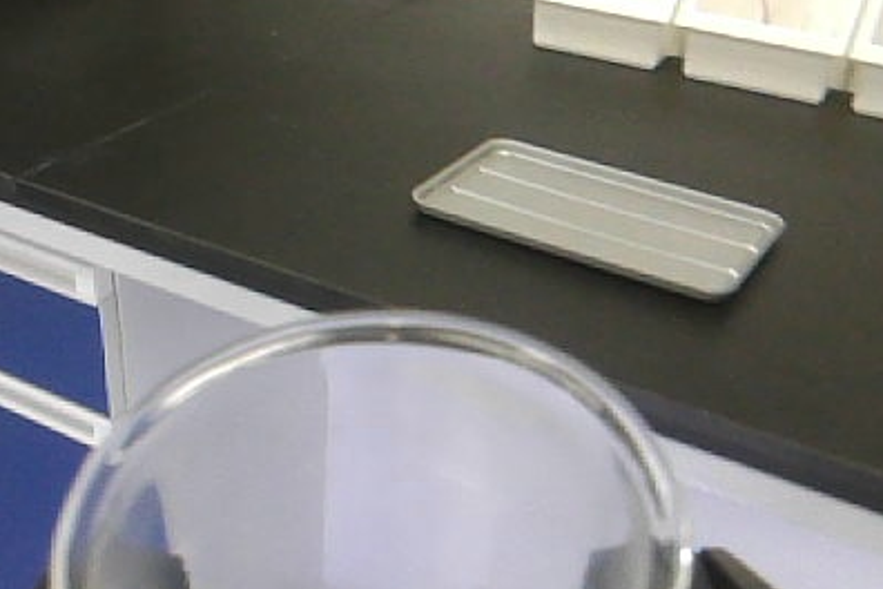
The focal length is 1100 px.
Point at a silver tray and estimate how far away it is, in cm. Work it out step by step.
Pixel: (681, 239)
Edge pixels: (439, 172), (757, 261)
Size in the image = sqrt((757 - 439)^2 + (261 - 172)^2) = 330 px
Actual size: about 23.9 cm
Distance = focal length * actual size / size in the image = 1100 * 23.9 / 330 = 79.7 cm
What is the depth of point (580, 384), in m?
0.117
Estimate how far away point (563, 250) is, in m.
0.745
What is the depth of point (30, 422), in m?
0.985
